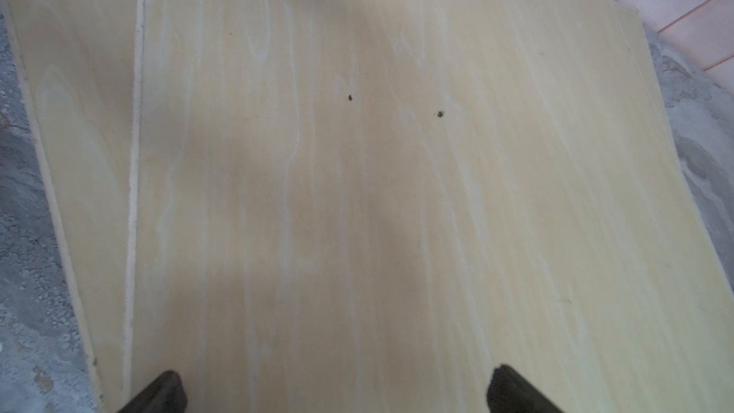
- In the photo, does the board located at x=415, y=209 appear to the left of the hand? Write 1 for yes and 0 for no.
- 0
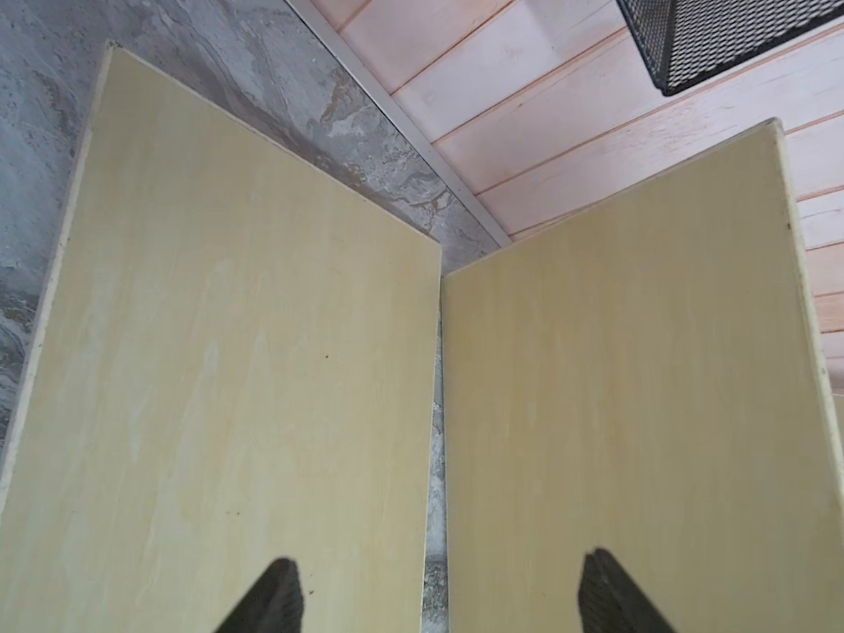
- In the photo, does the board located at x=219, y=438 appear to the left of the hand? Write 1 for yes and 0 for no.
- 1
